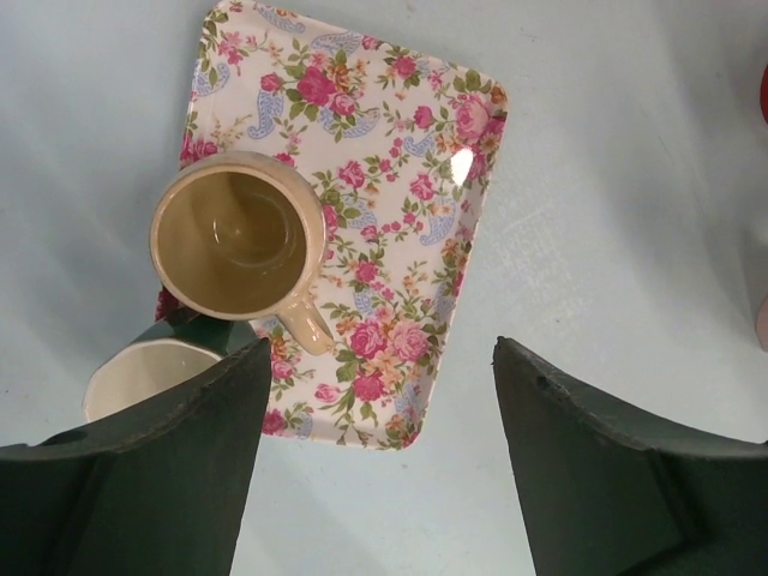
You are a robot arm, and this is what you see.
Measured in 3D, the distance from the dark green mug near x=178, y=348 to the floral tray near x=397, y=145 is 8 inches.
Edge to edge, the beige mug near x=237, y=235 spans 4 inches.
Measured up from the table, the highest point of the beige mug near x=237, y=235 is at 4 inches.
